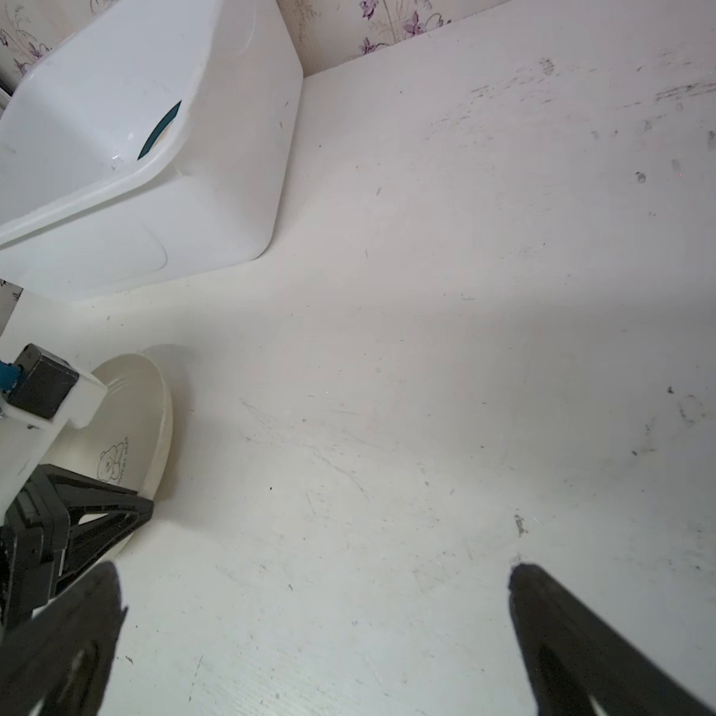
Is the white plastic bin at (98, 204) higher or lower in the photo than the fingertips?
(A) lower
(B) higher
(B)

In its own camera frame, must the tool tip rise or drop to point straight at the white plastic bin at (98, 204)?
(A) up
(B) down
(A)

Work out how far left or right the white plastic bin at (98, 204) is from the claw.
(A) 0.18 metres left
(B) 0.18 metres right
(A)

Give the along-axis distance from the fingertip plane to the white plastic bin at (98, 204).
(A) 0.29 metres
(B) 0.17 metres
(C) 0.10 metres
(A)

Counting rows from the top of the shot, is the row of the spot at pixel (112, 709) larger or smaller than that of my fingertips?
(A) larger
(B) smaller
(A)

